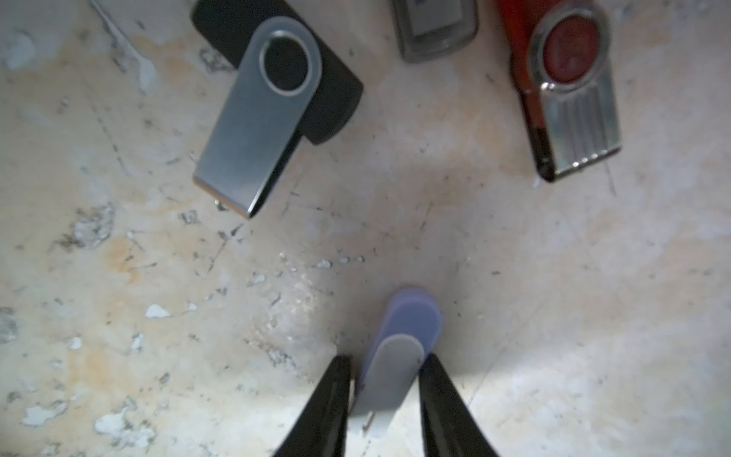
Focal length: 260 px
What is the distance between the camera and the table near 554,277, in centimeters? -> Approximately 8.4cm.
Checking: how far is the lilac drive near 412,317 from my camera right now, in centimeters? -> Looks like 8.1cm.
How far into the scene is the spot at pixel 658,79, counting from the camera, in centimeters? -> It's roughly 6.9cm from the lens.
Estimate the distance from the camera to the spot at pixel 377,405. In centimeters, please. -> About 8.7cm from the camera.
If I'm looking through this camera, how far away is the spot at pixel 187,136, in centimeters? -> It's 7.2cm away.
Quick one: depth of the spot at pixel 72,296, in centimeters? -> The depth is 8.6cm.
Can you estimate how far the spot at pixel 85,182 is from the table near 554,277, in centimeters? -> Somewhere around 14.8cm.
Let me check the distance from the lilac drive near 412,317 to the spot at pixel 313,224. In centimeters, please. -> About 4.1cm, straight-line.
